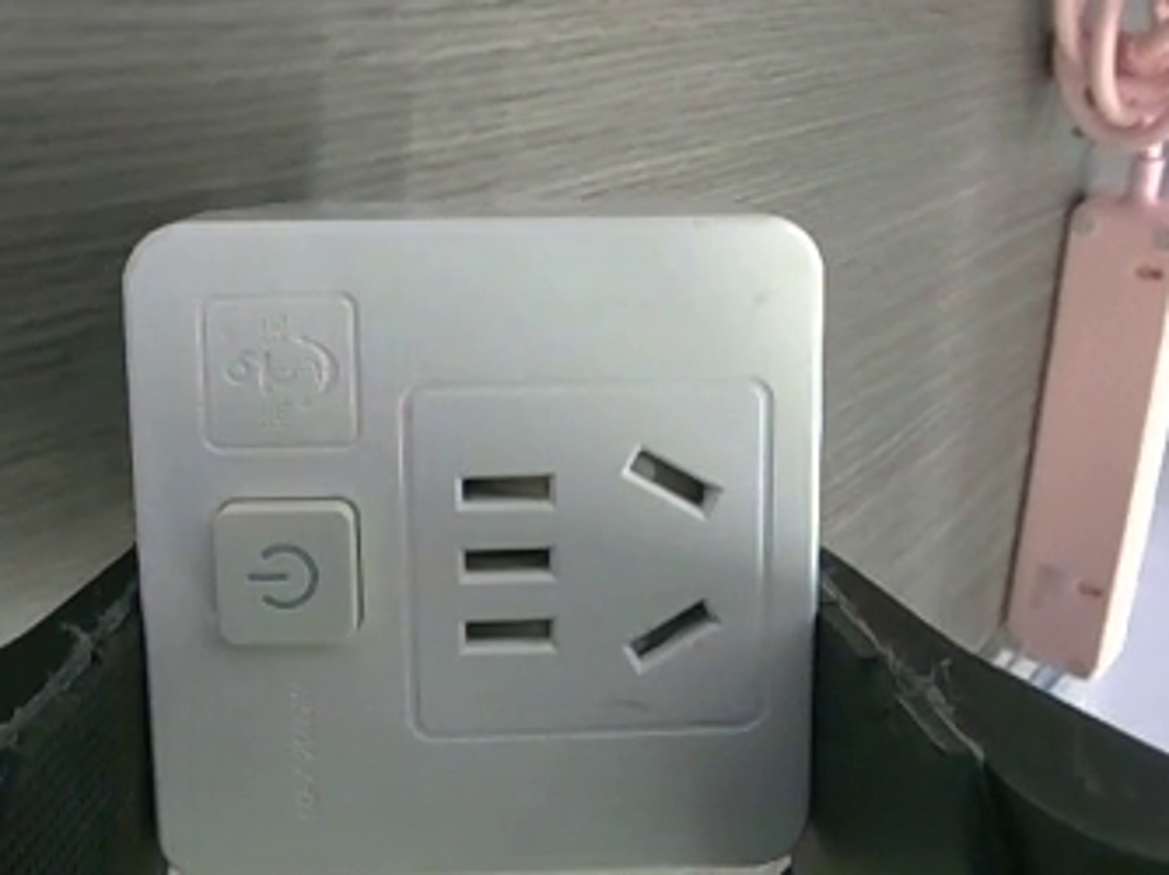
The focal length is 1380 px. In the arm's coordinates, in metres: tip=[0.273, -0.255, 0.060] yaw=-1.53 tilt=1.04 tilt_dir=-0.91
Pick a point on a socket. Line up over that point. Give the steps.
Socket: pixel (474, 425)
Going straight down, the gripper lands at: (190, 458)
Gap right in the picture ≈ -0.023 m (measured parallel to the ground, though from here the point appears right of the landing spot)
Gap up in the picture ≈ 0.027 m
Picture right, in the arm's axes = (cos(yaw), sin(yaw)) = (cos(-1.53), sin(-1.53)) = (0.041, -0.999)
Picture up, in the arm's axes = (-sin(yaw), cos(yaw)) = (0.999, 0.041)
Move = gap right · picture right + gap up · picture up = -0.023 · (0.041, -0.999) + 0.027 · (0.999, 0.041) = (0.026, 0.024) m
Target = tip + move = (0.273, -0.255) + (0.026, 0.024) = (0.299, -0.231) m
Distance to move = √(0.026² + 0.024²) = 0.035 m
Lined up already (within 0.02 m)? 0.035 ≥ 0.02, so no
